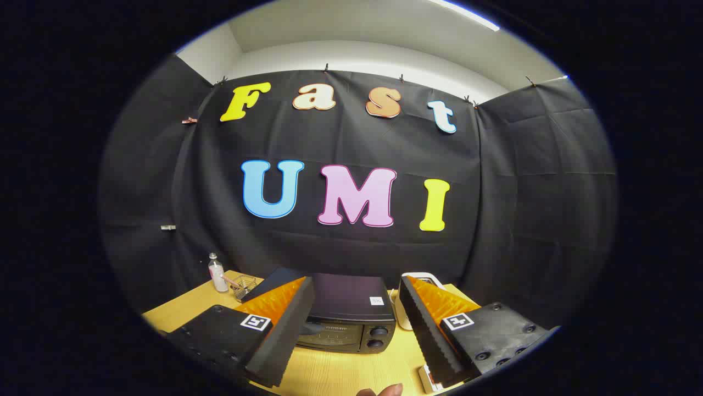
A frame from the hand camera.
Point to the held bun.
I can't tell, because I don't see any held bun.

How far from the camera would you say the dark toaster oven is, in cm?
Its depth is about 28.7 cm.

